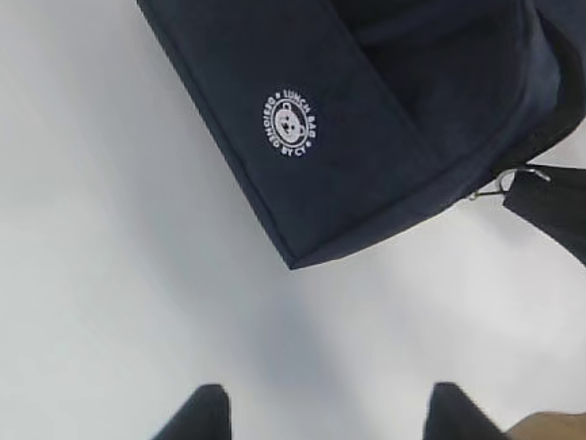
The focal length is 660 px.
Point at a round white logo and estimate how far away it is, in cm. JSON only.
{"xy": [287, 118], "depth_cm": 37.2}
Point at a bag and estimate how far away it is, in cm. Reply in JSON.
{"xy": [366, 87], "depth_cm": 33.5}
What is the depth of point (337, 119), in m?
0.351
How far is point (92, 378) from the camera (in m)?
0.368
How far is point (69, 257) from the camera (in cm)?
38.1
